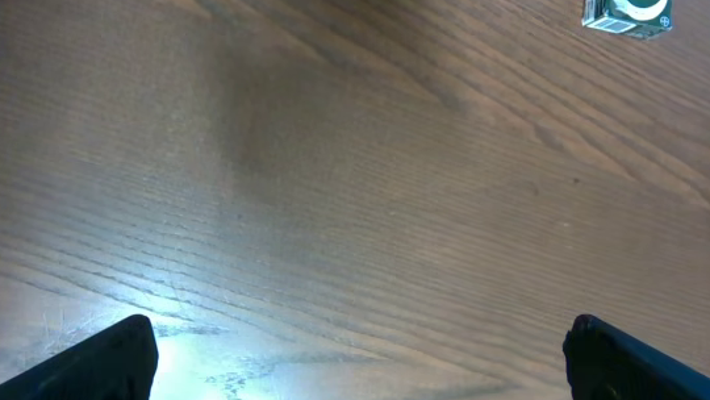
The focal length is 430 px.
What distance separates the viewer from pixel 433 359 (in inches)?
12.02

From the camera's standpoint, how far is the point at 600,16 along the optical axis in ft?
1.044

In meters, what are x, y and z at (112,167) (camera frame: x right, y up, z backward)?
(-0.138, 0.018, -0.241)

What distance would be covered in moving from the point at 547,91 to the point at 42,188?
34.0 cm

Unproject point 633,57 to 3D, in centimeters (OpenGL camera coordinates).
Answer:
(23.1, 11.8, -34.7)

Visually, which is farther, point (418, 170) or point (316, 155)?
point (418, 170)

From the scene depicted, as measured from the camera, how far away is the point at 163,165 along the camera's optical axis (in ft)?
0.817

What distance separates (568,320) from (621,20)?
0.772ft

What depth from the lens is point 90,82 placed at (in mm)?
237

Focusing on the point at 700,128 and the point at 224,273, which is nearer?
the point at 224,273

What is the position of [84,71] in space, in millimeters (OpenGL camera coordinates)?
(-151, 72, -236)

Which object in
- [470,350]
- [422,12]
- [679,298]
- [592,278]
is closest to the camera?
[422,12]

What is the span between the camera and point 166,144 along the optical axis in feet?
0.818

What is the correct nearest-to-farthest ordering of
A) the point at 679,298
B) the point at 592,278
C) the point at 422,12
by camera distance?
the point at 422,12
the point at 592,278
the point at 679,298

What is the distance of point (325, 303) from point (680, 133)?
0.339 meters

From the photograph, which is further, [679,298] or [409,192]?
[679,298]

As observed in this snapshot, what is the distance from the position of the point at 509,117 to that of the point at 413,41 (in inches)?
3.62

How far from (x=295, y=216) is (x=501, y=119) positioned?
16.7 centimetres

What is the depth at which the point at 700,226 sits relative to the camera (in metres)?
0.376

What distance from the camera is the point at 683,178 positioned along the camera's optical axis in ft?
1.208

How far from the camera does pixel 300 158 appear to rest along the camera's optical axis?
0.272 metres

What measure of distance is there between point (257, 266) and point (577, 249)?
0.813 ft

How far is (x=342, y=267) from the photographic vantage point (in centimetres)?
28.3
